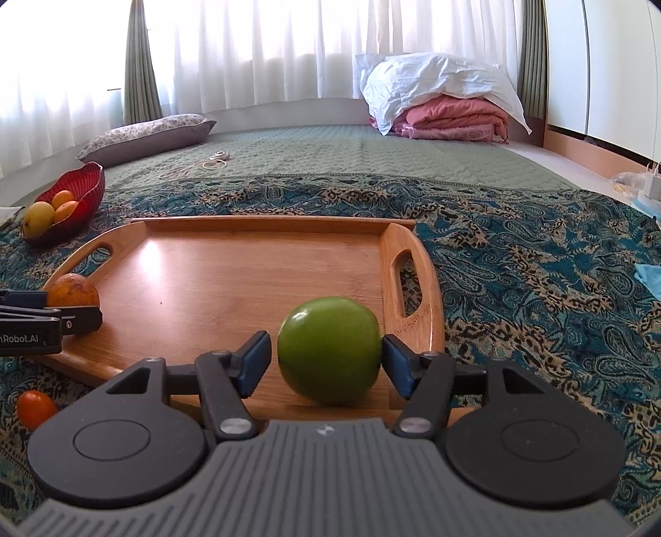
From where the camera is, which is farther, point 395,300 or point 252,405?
point 395,300

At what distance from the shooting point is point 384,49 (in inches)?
50.13

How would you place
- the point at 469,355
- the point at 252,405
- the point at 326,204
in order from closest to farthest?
1. the point at 252,405
2. the point at 469,355
3. the point at 326,204

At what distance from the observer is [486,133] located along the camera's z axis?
110.7cm

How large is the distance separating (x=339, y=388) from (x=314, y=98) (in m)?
1.613

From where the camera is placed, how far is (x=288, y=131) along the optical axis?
137.1 cm

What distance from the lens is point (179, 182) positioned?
60.1cm

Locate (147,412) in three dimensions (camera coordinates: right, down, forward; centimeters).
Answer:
(-4.1, 3.4, 5.6)

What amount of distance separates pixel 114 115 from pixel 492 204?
181.3cm

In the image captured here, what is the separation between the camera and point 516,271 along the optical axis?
27.9cm

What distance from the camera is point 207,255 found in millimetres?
310

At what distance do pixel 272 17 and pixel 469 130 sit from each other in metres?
1.143

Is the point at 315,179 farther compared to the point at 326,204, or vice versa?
the point at 315,179

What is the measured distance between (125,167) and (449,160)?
1160 mm

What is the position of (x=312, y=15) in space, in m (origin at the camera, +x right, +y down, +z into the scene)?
(-0.079, -1.267, 1.193)

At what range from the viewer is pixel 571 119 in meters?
0.935

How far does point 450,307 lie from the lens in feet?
0.773

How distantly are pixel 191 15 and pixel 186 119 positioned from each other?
75.7cm

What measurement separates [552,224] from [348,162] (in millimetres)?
489

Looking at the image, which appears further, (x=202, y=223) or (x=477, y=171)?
(x=477, y=171)

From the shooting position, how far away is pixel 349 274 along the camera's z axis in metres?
0.274

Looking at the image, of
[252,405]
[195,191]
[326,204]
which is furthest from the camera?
[195,191]

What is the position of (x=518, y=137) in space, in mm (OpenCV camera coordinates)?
(976, -647, 1257)
